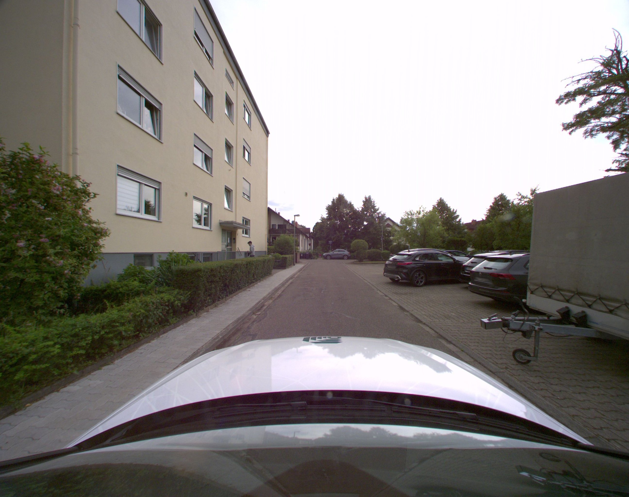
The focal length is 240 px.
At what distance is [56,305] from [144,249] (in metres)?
3.81

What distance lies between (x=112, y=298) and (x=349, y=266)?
56.6 ft

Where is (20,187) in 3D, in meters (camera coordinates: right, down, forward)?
(-4.30, -0.85, 3.39)

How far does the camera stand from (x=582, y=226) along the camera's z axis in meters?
3.26

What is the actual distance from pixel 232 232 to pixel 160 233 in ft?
23.2

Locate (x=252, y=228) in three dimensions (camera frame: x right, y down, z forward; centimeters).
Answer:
(-532, -147, 1869)

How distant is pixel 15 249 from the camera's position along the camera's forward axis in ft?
10.7

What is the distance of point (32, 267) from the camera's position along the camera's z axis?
3275mm

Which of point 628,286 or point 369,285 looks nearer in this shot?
point 628,286

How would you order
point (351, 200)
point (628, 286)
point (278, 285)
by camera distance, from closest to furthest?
1. point (628, 286)
2. point (278, 285)
3. point (351, 200)

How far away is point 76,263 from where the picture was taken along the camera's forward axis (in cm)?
338

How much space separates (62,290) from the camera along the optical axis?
145 inches

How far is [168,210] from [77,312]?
4.62 metres

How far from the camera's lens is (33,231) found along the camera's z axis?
3291 millimetres

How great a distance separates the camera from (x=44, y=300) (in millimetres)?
3449

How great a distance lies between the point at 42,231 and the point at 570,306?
777 centimetres

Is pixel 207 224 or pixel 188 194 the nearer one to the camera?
pixel 188 194

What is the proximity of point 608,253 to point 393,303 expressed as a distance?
436cm

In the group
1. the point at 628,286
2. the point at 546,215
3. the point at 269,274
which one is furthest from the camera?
the point at 269,274

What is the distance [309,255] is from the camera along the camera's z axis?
133 ft

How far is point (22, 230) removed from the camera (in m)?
3.40

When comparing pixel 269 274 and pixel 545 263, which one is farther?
pixel 269 274

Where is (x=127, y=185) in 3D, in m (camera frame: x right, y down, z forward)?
(-5.79, -1.83, 7.12)
